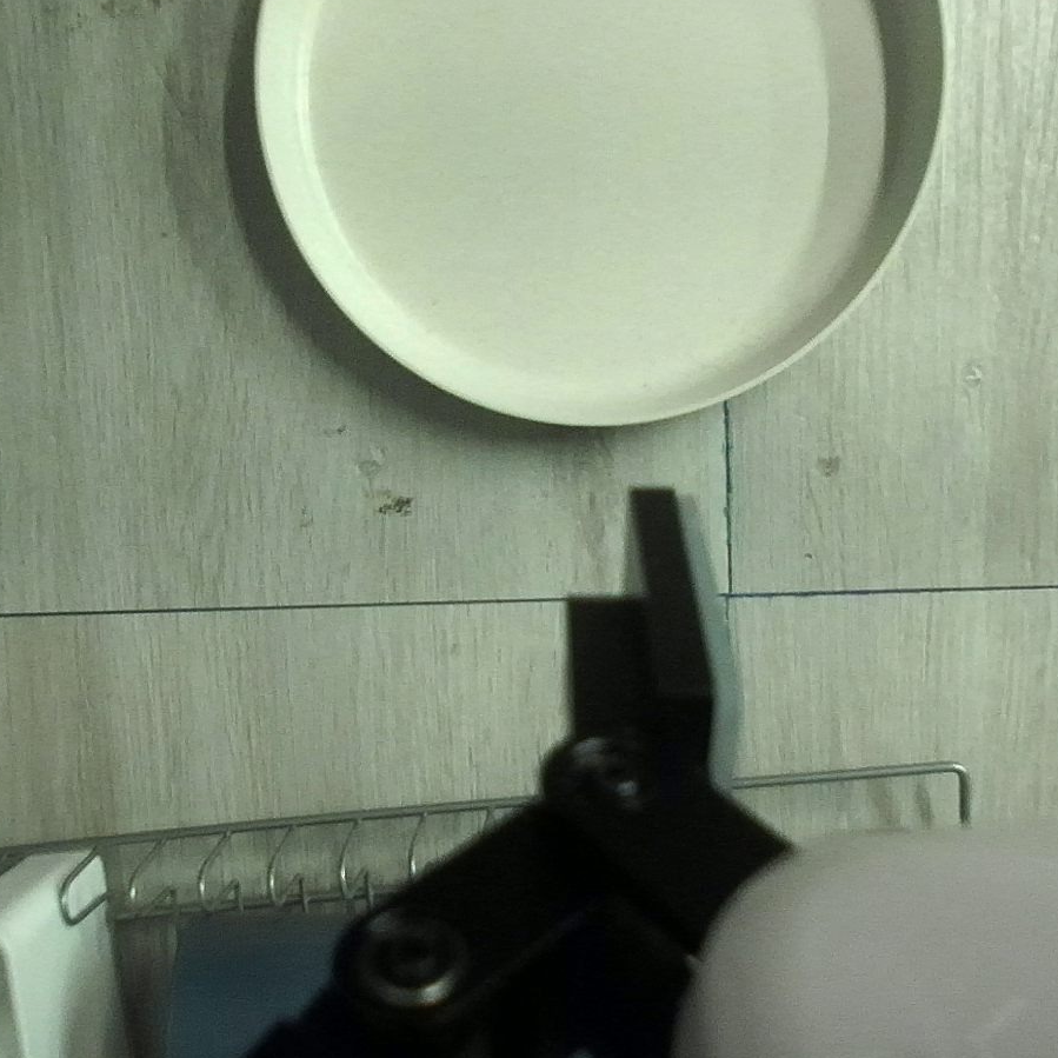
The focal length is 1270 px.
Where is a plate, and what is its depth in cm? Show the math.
Location: (599, 106)
Edges: (267, 169), (924, 169)
Size in pixels = 924 - 267 = 657 px
Physical size: about 24.1 cm
Distance from the camera = focal length * physical size / size in pixels = 1270 * 24.1 / 657 = 46.6 cm
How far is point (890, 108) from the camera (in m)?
0.471
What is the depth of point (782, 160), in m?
0.477
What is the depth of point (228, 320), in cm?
49.7
